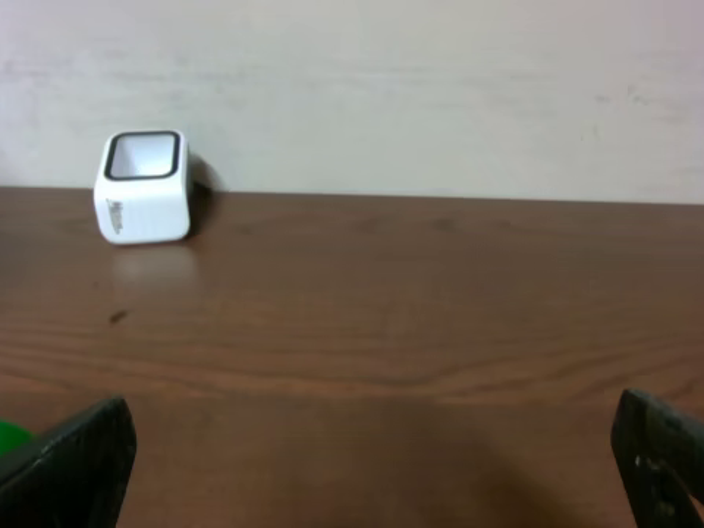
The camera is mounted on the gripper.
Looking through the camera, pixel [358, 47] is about 52.8 cm away.
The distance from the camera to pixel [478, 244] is 50.5 cm.
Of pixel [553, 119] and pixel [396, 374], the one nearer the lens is pixel [396, 374].
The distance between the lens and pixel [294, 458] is 28.0 cm.
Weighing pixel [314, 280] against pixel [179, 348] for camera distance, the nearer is pixel [179, 348].
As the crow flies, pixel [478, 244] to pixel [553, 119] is 19.2 cm.
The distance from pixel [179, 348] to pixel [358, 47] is 37.3 cm.
